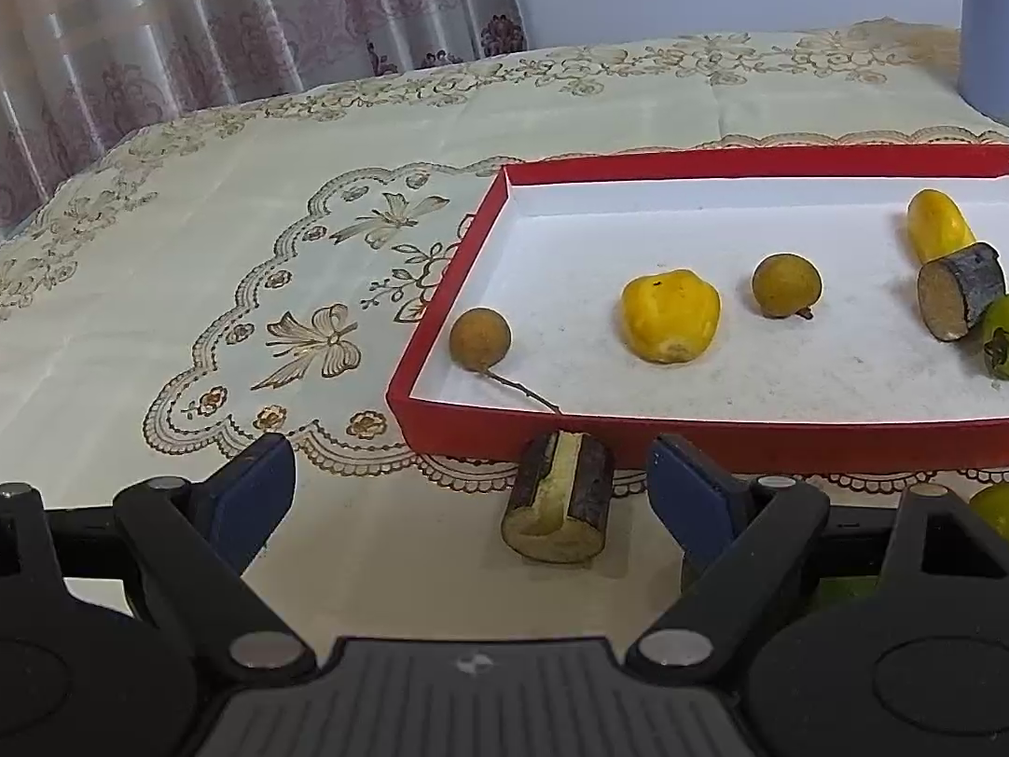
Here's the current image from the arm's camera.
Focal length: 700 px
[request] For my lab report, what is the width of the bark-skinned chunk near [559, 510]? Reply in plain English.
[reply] The bark-skinned chunk near [559, 510] measures 33 millimeters across.
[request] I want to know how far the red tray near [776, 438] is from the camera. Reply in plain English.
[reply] The camera sees the red tray near [776, 438] at a depth of 215 millimeters.
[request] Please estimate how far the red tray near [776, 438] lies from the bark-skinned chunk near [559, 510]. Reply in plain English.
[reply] The actual distance between the red tray near [776, 438] and the bark-skinned chunk near [559, 510] is close to 77 millimeters.
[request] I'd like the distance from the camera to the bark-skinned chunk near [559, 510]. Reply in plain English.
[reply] From the viewpoint of this photo, the bark-skinned chunk near [559, 510] is 210 millimeters away.
